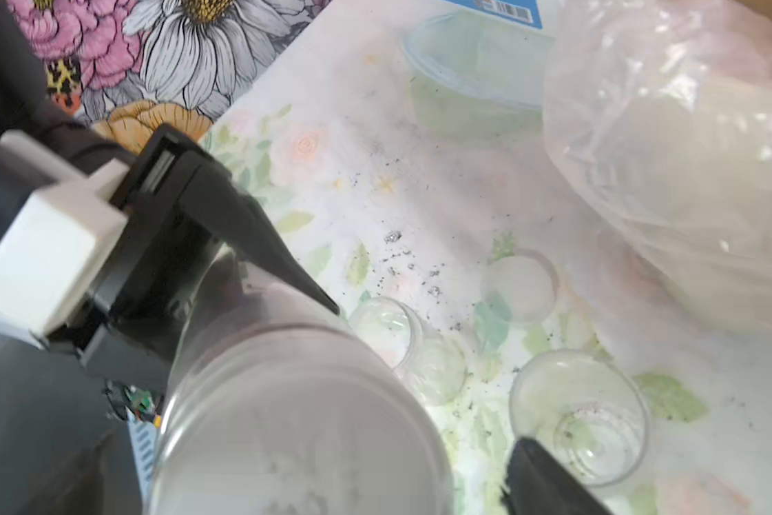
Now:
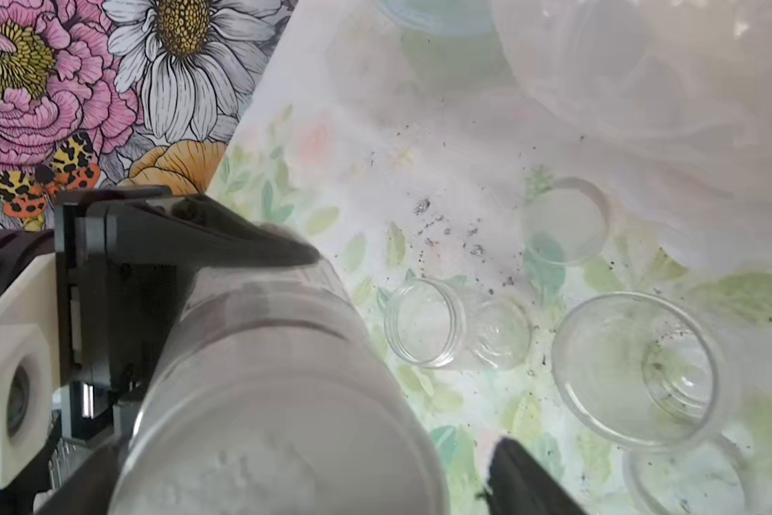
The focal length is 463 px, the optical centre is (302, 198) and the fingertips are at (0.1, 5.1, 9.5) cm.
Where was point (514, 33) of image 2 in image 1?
[563, 103]
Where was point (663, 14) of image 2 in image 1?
[708, 124]
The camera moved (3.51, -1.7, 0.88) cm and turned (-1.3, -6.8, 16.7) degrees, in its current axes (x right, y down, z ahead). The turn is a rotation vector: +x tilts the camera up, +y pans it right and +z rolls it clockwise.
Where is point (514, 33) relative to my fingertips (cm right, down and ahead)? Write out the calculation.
Same point in image 1: (563, 103)
Lens distortion: small
Corrected for the turn = (563, 103) rotated by (1.3, 6.8, -16.7) degrees = (598, -1)
Disparity in x = 598 - 514 = 84 px
Pixels from centre = 598 - 302 = 296 px
Depth = (focal length * move right - pixels from centre * move ahead) / disparity = (463 * 3.51 - 296 * 0.88) / 84 = (1625.13 - 260.48) / 84 = 1364.65 / 84 = 16.2 cm
Right of the camera ≈ 7.5 cm
Down from the camera ≈ -5.4 cm
From the fingertips = (right, down, depth) - fingertips = (7.5, -5.4, 16.2) - (0.1, 5.1, 9.5) = (7.4, -10.5, 6.7) cm
Is that point where the fingertips would close? no
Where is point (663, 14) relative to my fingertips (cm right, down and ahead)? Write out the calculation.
Same point in image 1: (708, 124)
Lens distortion: small
Corrected for the turn = (708, 124) rotated by (1.3, 6.8, -16.7) degrees = (773, -33)
Disparity in x = 773 - 663 = 110 px
Pixels from centre = 773 - 302 = 471 px
Depth = (focal length * move right - pixels from centre * move ahead) / disparity = (463 * 3.51 - 471 * 0.88) / 110 = (1625.13 - 414.48) / 110 = 1210.65 / 110 = 11.0 cm
Right of the camera ≈ 8.6 cm
Down from the camera ≈ -4.1 cm
From the fingertips = (right, down, depth) - fingertips = (8.6, -4.1, 11.0) - (0.1, 5.1, 9.5) = (8.5, -9.2, 1.5) cm
Is that point where the fingertips would close? no
